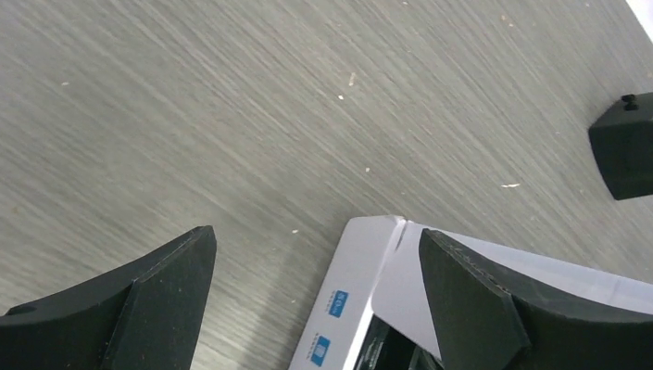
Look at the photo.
Need depth of the surface at <464, 120> from the camera.

Roughly 13.7 in.

Please report the distance between the lens and the surface at <222, 91>.

That's 9.8 in.

whether the surface at <238, 368> is farther from the viewer than the surface at <398, 287>
True or false?

true

Find the distance between the surface at <26, 218> and the camera.

The surface at <26, 218> sits about 7.7 in away.

whats closer to the camera the surface at <501, 96> or the surface at <644, 68>

That's the surface at <501, 96>.

What is the distance between the surface at <644, 68> and the surface at <238, 368>, measured point to point?

Straight line: 23.3 in.

For the log: distance between the surface at <398, 287> and the surface at <464, 120>?

Roughly 7.7 in in a straight line.

